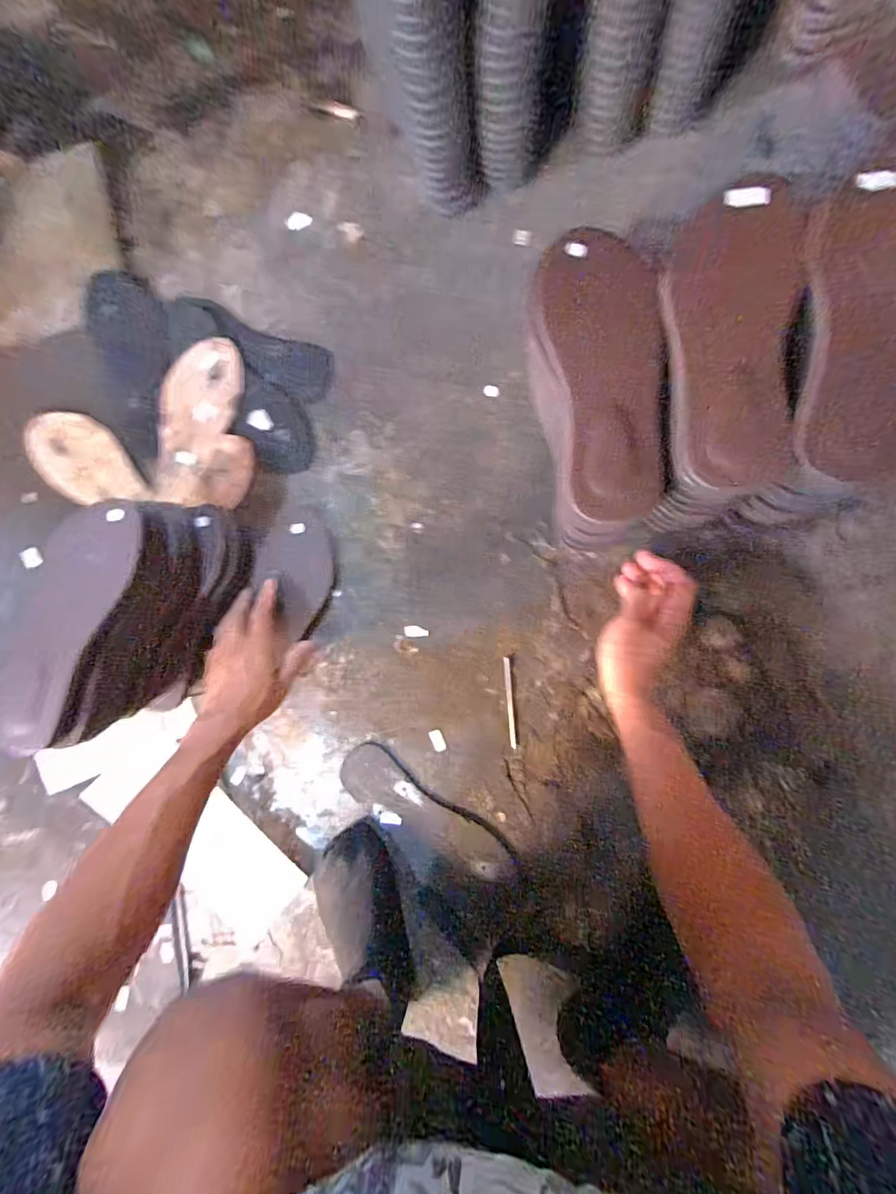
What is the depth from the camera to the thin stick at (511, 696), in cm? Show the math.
Opposite edges: (506, 655), (514, 750)
Real size across the view ≈ 11.1 cm
Apparent size = √((514 − 506)² + (750 − 655)²) = 95 px
Focal length ≈ 460 px
Distance = focal length × real size / apparent size = 460 × 11.1 / 95 = 53.7 cm
